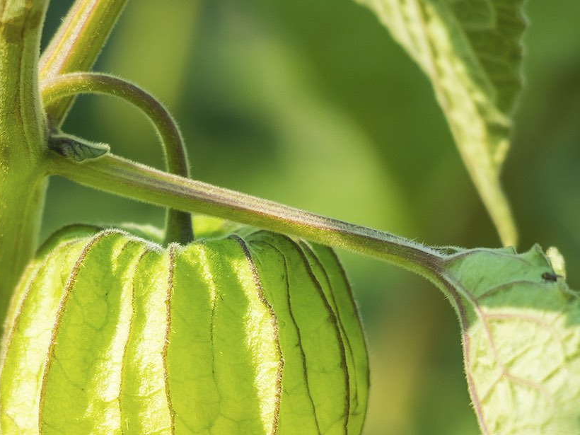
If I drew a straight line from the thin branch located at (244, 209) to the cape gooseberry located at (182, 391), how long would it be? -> 0.7 in
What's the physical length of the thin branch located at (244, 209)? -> 1.4 in
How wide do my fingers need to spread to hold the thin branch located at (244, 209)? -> 0.1 in
